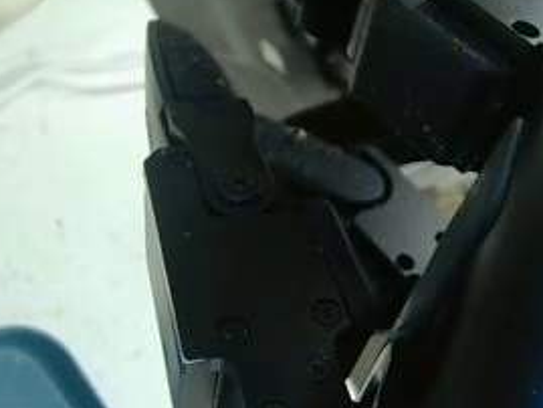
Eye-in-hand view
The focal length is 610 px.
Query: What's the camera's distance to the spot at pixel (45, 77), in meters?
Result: 0.398 metres
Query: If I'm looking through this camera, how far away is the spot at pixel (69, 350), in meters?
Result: 0.330 metres
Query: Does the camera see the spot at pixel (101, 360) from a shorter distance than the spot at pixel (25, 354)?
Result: No
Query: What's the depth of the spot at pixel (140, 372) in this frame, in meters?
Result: 0.368 metres
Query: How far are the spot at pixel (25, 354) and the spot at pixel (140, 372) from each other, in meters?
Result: 0.084 metres
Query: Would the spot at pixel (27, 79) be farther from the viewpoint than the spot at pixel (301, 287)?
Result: Yes
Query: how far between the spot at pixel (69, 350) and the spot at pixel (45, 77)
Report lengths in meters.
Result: 0.170 metres
